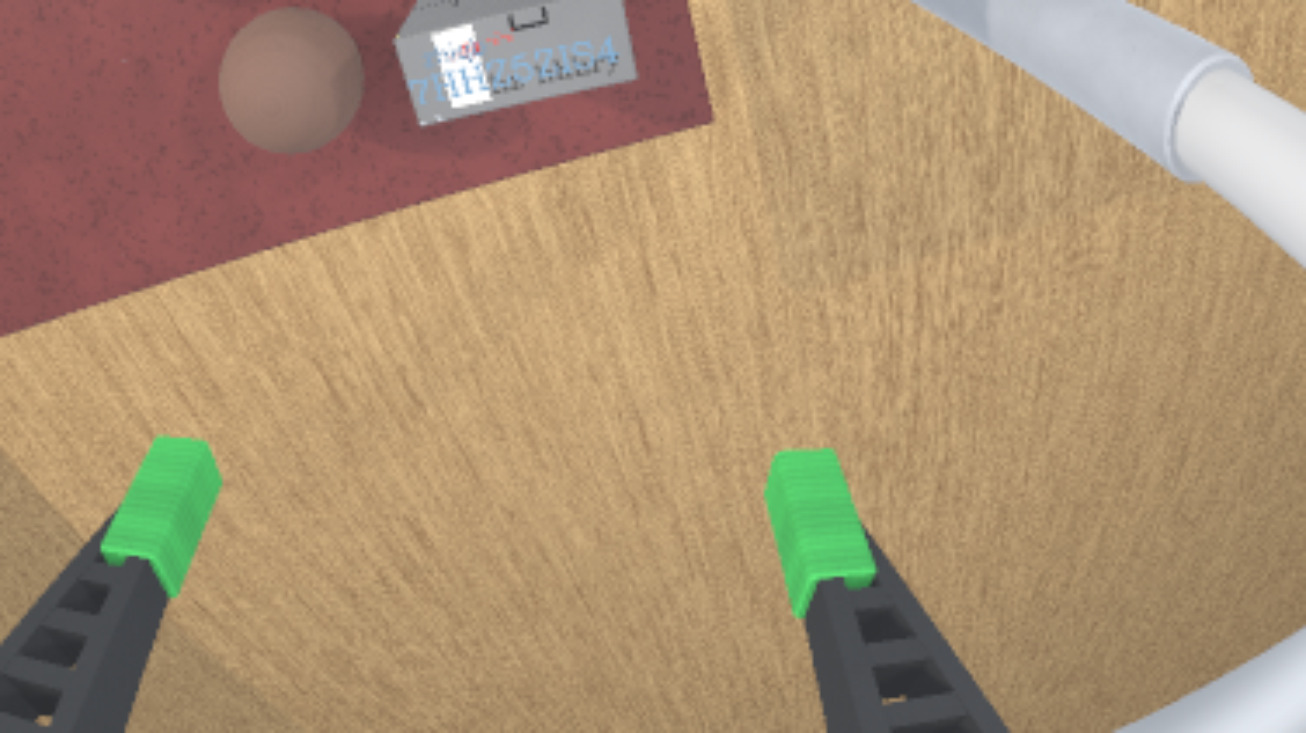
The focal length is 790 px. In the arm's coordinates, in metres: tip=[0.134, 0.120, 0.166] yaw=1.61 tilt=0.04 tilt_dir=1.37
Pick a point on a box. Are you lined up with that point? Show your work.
Box: pixel (515, 36)
Spot straight below the gripper: (511, 46)
Error right in the picture ≈ 0.002 m
Error up in the picture ≈ 0.003 m
Picture right, in the arm's axes = (cos(yaw), sin(yaw)) = (cos(1.61), sin(1.61)) = (-0.039, 0.999)
Picture up, in the arm's axes = (-sin(yaw), cos(yaw)) = (-0.999, -0.039)
Move = error right × picture right + error up × picture up = 0.002 × (-0.039, 0.999) + 0.003 × (-0.999, -0.039) = (-0.003, 0.002) m
Goal = tip + move = (0.134, 0.120) + (-0.003, 0.002) = (0.131, 0.122) m
Distance to move = √((-0.003)² + 0.002²) = 0.004 m
Lined up (within 0.02 m)? 0.004 < 0.02, so yes
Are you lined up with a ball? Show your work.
Ball: pixel (290, 81)
Spot straight below the gripper: (511, 46)
Error right in the picture ≈ -0.093 m
Error up in the picture ≈ -0.021 m
Picture right, in the arm's axes = (cos(yaw), sin(yaw)) = (cos(1.61), sin(1.61)) = (-0.039, 0.999)
Picture up, in the arm's axes = (-sin(yaw), cos(yaw)) = (-0.999, -0.039)
Move = error right × picture right + error up × picture up = -0.093 × (-0.039, 0.999) + (-0.021) × (-0.999, -0.039) = (0.025, -0.092) m
Goal = tip + move = (0.134, 0.120) + (0.025, -0.092) = (0.159, 0.028) m
Distance to move = √(0.025² + (-0.092)²) = 0.095 m
Lined up (within 0.02 m)? 0.095 ≥ 0.02, so no
